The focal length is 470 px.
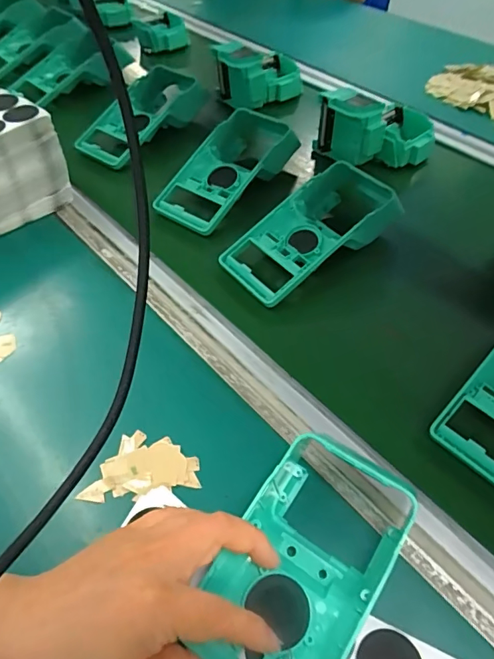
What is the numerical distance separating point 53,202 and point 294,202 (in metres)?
0.269

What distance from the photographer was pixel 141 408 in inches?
15.43

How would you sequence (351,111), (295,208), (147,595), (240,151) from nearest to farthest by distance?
1. (147,595)
2. (295,208)
3. (351,111)
4. (240,151)

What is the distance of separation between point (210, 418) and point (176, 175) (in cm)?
29.3

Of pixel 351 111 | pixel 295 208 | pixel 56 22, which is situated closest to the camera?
pixel 295 208

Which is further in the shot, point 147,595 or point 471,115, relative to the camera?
point 471,115

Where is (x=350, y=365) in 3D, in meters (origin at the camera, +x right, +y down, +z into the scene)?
(0.097, 0.034, 0.433)

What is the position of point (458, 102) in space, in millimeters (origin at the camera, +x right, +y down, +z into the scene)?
(299, -321, 659)

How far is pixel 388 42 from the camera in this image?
88.5 centimetres

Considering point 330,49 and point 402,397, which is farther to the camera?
point 330,49

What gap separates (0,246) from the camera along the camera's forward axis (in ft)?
1.621

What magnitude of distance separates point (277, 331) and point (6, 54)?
0.718 metres

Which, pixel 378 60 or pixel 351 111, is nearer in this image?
pixel 351 111

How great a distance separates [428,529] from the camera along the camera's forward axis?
0.301 meters

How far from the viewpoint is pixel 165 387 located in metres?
0.395

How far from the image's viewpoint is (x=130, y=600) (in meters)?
0.210

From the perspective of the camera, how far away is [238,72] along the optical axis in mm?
619

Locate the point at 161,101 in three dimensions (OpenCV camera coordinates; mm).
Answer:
(-124, -331, 678)

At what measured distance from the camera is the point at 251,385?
38.0 cm

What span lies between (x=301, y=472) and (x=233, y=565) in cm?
7.7

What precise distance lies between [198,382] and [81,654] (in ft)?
0.700

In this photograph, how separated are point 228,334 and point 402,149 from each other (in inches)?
12.92

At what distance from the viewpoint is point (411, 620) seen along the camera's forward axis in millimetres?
260
